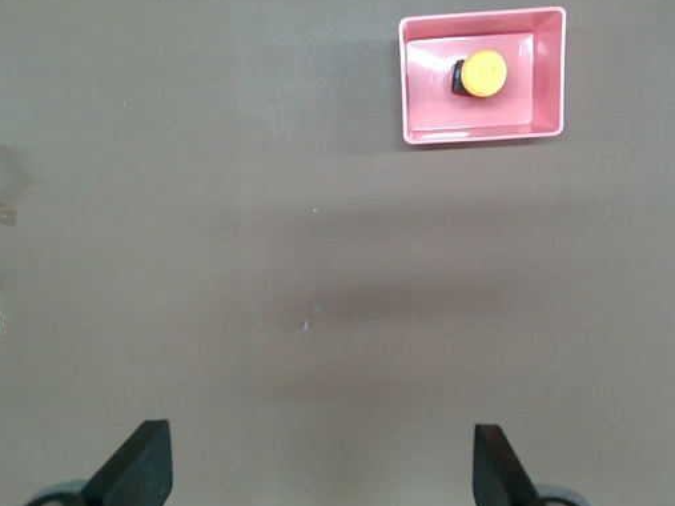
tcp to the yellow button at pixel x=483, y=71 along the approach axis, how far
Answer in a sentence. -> To be level with the yellow button at pixel x=483, y=71, the gripper must still advance 300 mm.
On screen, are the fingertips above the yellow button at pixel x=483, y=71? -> No.
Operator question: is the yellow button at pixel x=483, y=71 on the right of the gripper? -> yes
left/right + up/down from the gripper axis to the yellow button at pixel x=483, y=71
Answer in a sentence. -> To line the gripper up with the yellow button at pixel x=483, y=71 in its own frame, it should move 119 mm right and 180 mm up.
